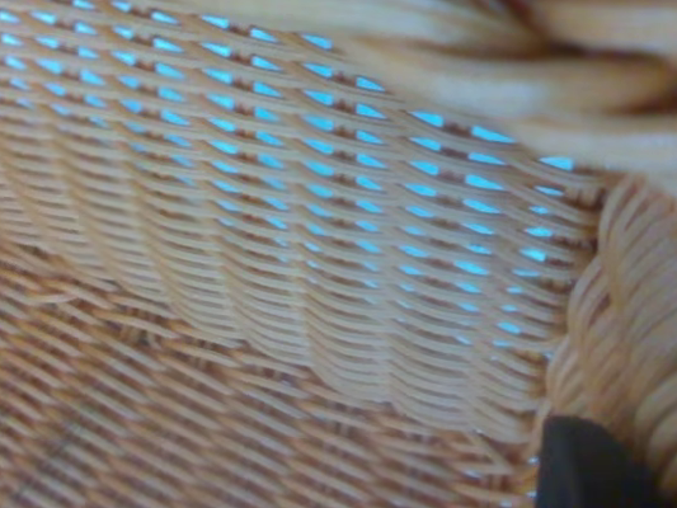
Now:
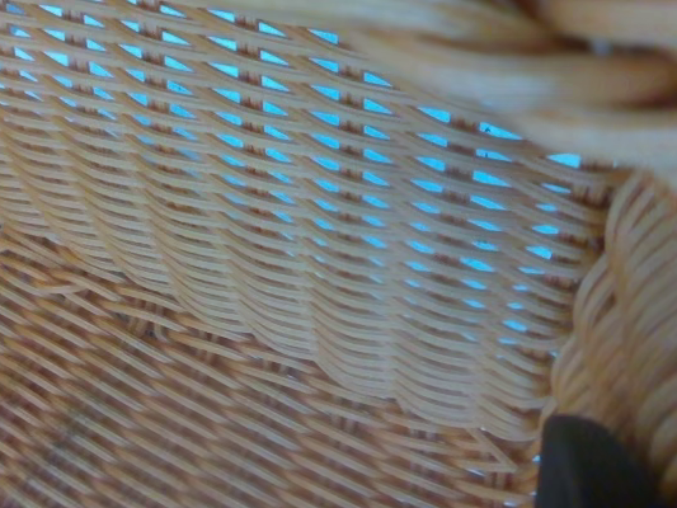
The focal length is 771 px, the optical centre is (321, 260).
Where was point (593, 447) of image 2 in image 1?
on the gripper
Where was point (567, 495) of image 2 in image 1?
on the gripper
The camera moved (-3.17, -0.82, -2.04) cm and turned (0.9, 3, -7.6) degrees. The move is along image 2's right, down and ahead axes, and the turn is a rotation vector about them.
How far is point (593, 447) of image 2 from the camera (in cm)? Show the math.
In image 1: it moves with the camera, so can't triangulate
Depth by eye ≈ 11.0 cm
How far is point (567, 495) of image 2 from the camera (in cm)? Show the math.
In image 1: it moves with the camera, so can't triangulate
Depth by eye ≈ 10.4 cm
